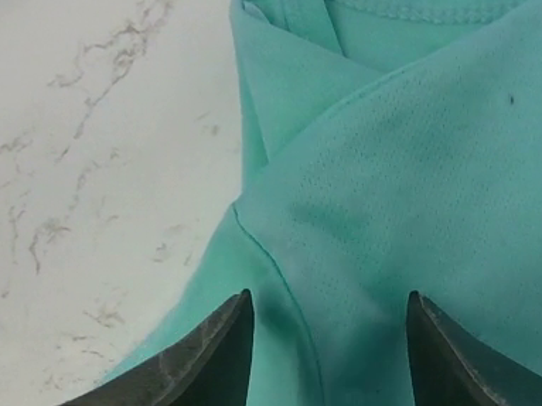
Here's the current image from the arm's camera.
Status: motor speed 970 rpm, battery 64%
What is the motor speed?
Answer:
970 rpm
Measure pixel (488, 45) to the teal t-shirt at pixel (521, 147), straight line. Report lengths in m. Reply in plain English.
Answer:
It comes to 0.03m.
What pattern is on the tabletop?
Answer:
It has grey-brown, marble-like veins on a white background.
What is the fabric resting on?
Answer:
The fabric is lying on a white marble-look surface.
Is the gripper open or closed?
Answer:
Open
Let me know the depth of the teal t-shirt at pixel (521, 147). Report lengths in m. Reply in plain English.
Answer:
0.14m or so.
